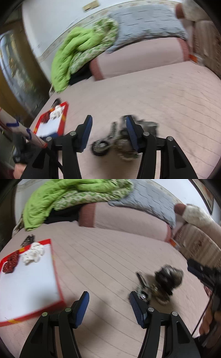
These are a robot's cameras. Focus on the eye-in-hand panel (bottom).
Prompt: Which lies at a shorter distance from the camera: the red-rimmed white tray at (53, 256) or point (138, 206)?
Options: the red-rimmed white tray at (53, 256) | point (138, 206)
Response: the red-rimmed white tray at (53, 256)

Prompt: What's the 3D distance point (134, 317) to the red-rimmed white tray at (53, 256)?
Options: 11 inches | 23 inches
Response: 11 inches

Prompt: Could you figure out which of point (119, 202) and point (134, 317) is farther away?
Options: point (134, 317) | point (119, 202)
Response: point (119, 202)

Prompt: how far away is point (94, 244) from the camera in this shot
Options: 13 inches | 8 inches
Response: 13 inches

